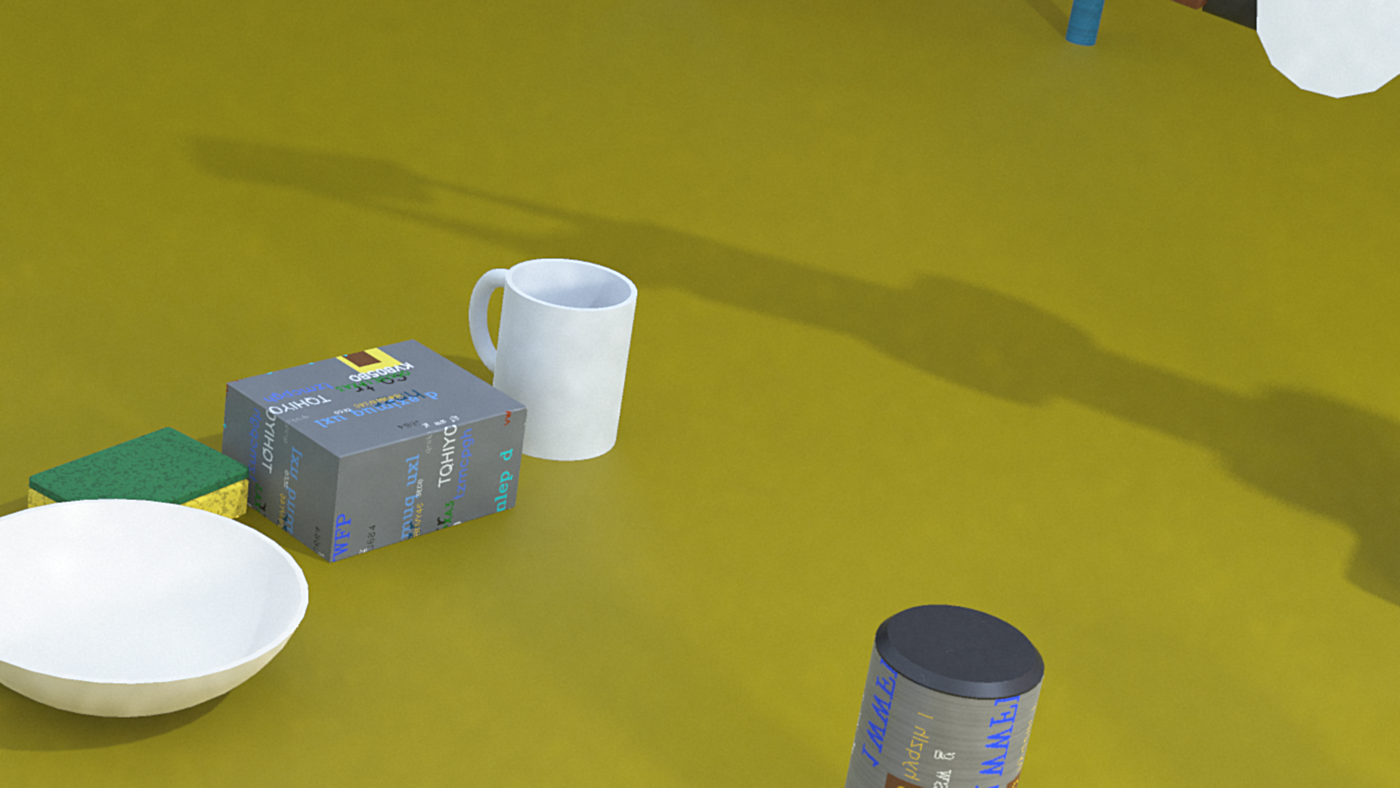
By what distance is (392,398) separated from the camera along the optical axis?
1.209m

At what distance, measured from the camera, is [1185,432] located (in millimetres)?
1462

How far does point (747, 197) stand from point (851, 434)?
15.01 inches

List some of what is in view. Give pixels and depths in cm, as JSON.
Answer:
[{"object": "mug", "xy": [559, 351], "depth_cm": 127.8}]

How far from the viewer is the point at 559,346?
4.188 feet

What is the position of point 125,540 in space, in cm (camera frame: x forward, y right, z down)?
(110.6, -26.1, 6.7)

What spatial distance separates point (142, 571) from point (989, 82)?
1157mm

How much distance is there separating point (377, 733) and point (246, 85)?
0.863 metres

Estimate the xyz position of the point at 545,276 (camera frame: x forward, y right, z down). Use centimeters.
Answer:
(132.9, -8.4, -6.4)

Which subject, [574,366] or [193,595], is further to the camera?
[574,366]

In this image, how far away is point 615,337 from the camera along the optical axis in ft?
4.224

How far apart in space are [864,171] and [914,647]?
36.73 inches

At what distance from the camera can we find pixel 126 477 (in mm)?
1160

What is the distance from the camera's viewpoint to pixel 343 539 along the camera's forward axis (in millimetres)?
1167

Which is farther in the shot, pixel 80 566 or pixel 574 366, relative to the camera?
pixel 574 366

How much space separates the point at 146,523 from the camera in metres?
1.108

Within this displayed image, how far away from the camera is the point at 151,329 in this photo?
1.380 m

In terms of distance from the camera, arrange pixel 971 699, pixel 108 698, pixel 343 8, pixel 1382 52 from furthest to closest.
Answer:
pixel 343 8, pixel 1382 52, pixel 108 698, pixel 971 699
